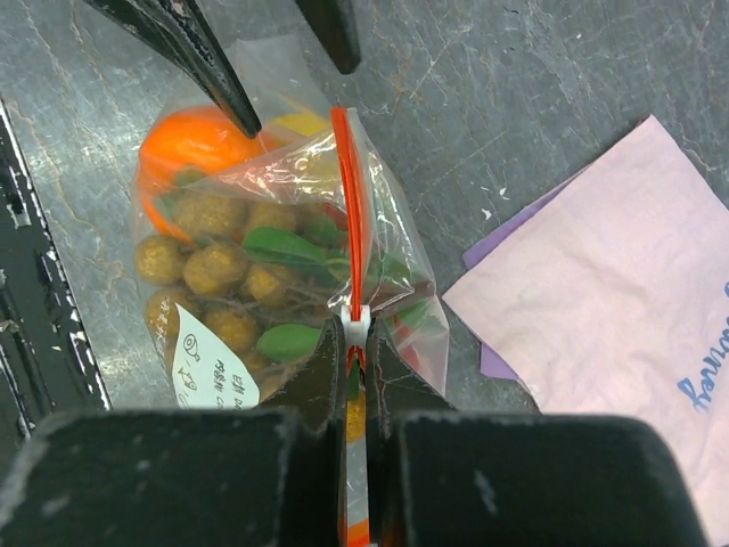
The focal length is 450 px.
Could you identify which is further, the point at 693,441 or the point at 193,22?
the point at 693,441

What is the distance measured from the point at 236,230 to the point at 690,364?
1.463ft

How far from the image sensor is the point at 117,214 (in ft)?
1.127

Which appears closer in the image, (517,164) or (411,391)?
(411,391)

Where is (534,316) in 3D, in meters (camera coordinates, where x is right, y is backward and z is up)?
(0.157, -0.407, -0.038)

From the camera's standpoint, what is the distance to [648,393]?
425mm

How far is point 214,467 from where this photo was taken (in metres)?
0.031

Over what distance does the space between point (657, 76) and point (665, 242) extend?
158 mm

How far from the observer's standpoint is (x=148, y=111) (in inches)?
13.42

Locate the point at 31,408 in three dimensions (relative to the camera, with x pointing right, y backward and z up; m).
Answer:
(-0.259, -0.343, -0.104)

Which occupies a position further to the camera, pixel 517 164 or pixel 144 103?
pixel 517 164

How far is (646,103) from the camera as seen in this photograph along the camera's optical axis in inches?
16.44

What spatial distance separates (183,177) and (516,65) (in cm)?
31.9

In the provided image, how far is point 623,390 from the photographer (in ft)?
1.388

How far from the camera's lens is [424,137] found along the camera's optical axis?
382 mm

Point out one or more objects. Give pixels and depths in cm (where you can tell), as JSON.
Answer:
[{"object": "orange fruit", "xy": [187, 143], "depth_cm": 20.3}, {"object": "zipper", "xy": [350, 205]}]

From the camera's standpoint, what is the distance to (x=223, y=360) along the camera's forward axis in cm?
19.2

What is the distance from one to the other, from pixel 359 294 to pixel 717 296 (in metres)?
0.435
